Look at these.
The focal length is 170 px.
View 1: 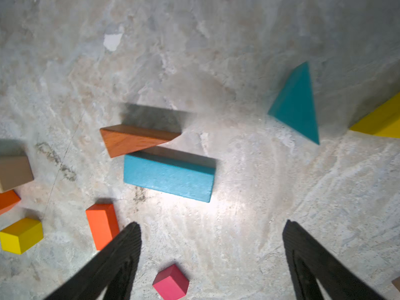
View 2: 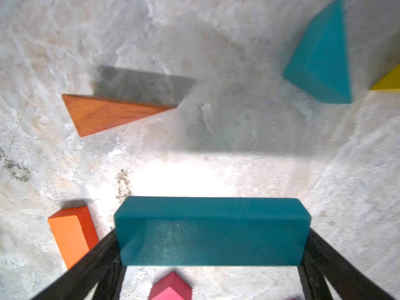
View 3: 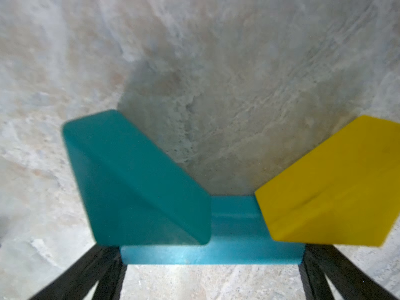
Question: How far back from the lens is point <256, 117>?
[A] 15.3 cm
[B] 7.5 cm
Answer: B

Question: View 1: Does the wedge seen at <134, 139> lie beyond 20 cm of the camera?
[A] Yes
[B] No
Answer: B

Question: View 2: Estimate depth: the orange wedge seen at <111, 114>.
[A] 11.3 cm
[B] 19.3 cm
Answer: A

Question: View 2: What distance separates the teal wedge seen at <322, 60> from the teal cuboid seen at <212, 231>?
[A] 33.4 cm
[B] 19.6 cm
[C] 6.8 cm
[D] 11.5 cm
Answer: D

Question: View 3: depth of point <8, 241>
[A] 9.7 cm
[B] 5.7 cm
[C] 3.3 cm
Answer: A

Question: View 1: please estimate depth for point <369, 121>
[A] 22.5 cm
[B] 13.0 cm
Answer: B

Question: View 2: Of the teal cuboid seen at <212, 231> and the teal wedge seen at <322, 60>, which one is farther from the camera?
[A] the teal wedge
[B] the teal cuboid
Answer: A

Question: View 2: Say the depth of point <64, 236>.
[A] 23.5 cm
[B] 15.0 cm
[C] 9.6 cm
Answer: B

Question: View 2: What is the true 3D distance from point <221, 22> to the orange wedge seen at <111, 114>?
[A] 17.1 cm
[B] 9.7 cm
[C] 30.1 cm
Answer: B

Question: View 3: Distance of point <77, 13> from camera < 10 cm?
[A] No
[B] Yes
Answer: B

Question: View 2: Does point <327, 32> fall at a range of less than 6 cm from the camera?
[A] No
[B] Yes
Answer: A

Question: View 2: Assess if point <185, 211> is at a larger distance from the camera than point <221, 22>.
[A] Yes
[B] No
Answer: B

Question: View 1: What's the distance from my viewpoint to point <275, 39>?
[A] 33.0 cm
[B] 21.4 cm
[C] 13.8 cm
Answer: C

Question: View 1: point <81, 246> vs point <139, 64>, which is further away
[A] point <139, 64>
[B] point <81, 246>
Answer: B

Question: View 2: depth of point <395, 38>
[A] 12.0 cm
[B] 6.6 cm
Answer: A

